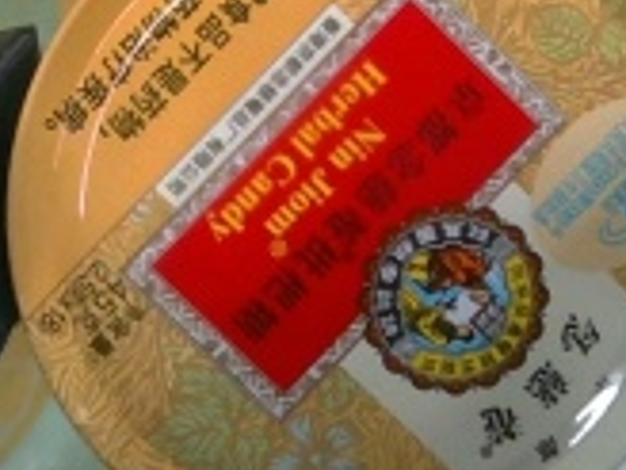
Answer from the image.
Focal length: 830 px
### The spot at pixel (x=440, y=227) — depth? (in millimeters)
77

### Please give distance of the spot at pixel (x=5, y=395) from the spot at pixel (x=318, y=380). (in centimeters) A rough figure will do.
11

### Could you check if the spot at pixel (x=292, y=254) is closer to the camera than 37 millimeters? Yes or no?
no

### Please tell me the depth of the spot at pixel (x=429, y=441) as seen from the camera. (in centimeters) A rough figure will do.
8

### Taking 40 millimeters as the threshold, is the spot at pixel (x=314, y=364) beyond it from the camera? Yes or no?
yes

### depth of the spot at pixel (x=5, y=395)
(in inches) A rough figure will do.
7

